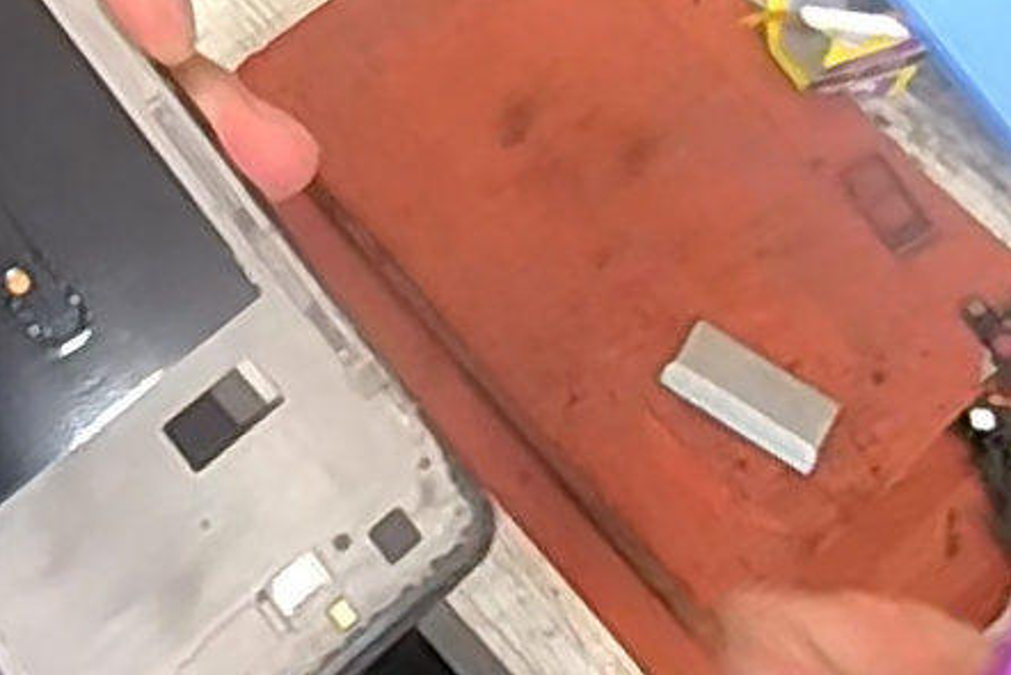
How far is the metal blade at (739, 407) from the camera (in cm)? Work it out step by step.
Edges: (676, 352), (825, 443)
Real size: about 4.1 cm
Size in pixels = sqrt((825 - 676)^2 + (443 - 352)^2) = 175 px
Focal length: about 1510 px
Depth = focal length * real size / size in pixels = 1510 * 4.1 / 175 = 35.4 cm
